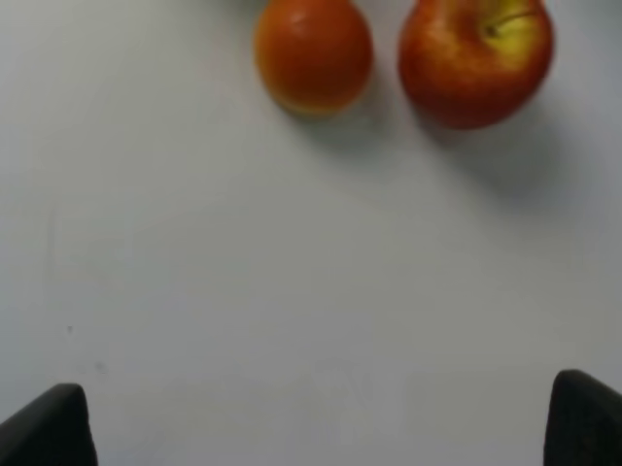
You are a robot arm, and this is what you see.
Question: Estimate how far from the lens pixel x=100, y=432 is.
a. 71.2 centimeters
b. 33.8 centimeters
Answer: b

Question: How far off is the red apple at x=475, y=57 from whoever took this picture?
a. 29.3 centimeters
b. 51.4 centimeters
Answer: a

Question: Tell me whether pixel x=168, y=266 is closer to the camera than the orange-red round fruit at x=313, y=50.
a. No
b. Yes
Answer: a

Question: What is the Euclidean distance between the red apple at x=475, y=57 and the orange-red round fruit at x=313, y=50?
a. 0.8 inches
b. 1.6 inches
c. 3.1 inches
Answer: c

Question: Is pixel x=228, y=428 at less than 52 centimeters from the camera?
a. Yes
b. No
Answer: a

